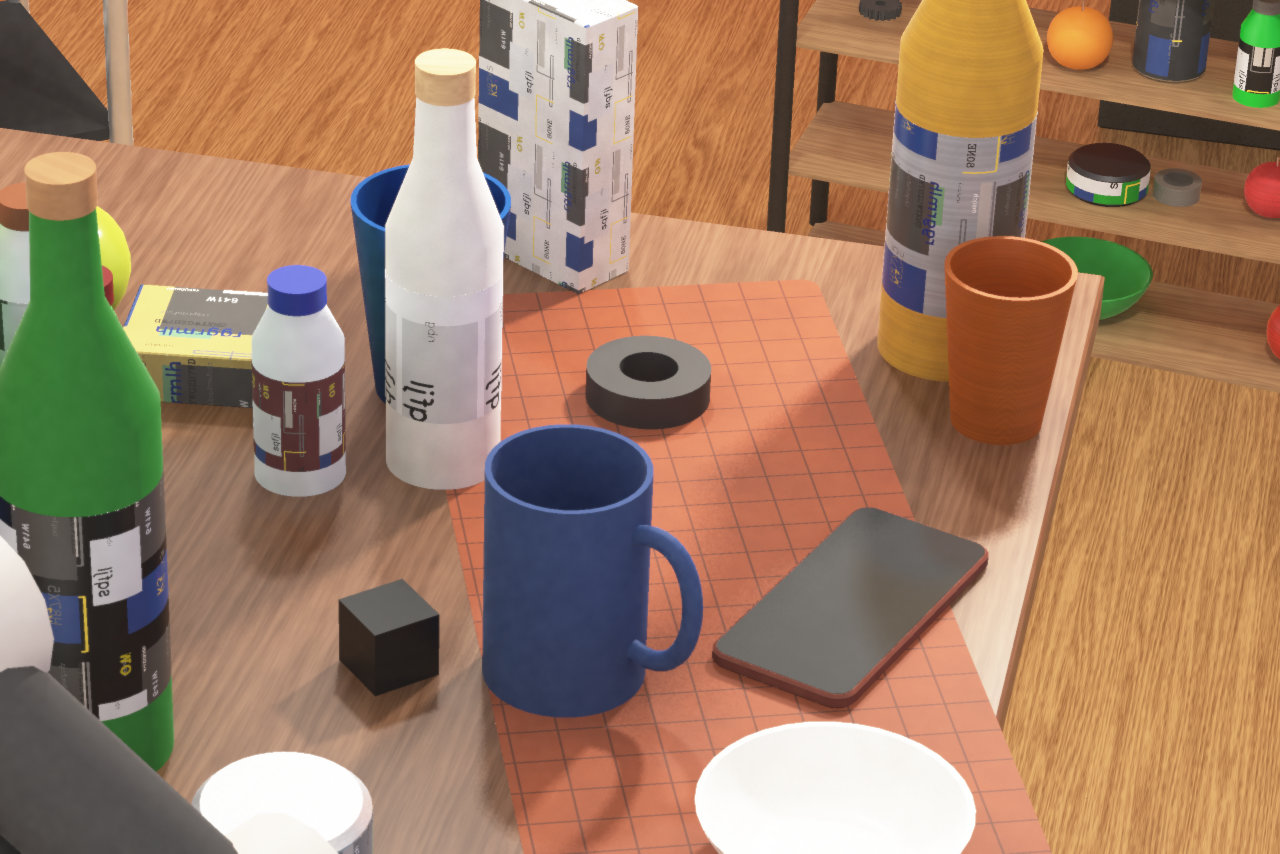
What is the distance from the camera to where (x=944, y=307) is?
199.2 centimetres

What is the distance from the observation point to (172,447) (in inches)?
76.02

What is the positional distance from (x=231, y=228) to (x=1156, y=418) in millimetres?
1747

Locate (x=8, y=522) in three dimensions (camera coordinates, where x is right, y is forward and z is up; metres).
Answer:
(-0.277, 1.610, -0.042)

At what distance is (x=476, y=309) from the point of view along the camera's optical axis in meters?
1.854

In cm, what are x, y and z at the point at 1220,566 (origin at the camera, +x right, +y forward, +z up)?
(55.1, 347.8, -13.2)

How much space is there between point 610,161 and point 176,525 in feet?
1.157

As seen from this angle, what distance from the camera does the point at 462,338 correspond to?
6.098 feet

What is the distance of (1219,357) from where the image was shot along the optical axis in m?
3.808

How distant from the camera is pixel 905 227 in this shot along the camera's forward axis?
1.982 m

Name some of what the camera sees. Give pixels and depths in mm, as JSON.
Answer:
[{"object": "cube", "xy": [388, 637], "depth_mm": 1733}, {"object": "phone", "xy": [850, 607], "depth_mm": 1808}]

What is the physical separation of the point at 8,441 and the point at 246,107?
2.685 m

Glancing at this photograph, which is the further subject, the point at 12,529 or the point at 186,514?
the point at 186,514

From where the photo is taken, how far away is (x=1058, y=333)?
1.932 m

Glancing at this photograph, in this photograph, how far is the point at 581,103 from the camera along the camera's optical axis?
202.2 centimetres

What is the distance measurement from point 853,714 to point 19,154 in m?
0.730

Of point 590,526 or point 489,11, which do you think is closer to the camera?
point 590,526
